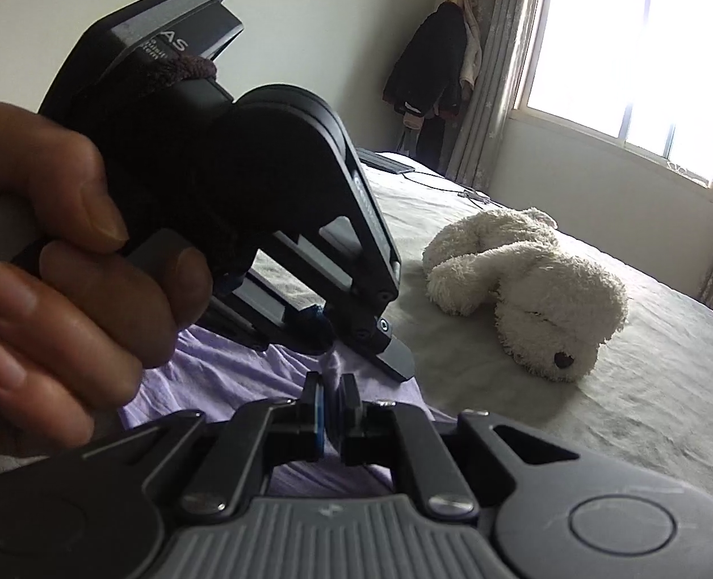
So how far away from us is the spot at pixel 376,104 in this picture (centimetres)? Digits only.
229.6
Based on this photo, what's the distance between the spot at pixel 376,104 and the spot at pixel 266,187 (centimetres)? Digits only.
241.5
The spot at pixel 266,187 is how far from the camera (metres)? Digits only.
0.124
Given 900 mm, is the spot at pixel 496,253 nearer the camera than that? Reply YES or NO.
YES
